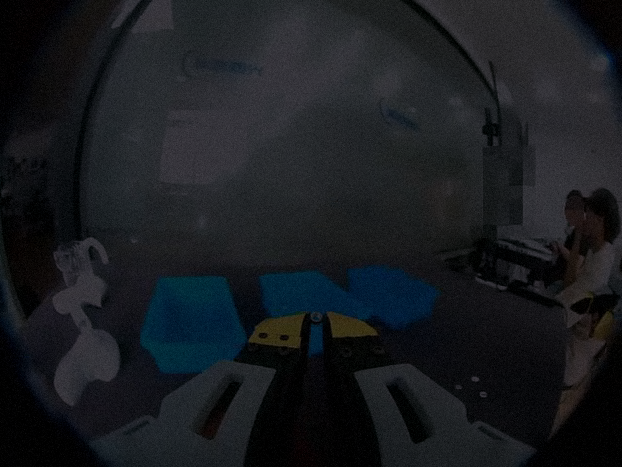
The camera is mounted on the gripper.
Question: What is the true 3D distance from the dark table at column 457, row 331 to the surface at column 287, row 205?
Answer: Just about 19.7 in.

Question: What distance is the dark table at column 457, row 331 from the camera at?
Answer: 10.6 in or so.

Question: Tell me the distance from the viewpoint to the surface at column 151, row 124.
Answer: Approximately 13.6 in.

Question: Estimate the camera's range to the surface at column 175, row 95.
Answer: Its depth is about 13.9 in.

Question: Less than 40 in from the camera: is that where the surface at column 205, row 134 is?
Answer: Yes

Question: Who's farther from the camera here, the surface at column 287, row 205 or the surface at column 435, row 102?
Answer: The more distant is the surface at column 435, row 102.

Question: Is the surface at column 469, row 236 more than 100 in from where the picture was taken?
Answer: No

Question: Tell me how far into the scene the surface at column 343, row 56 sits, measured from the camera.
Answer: 20.5 in or so.

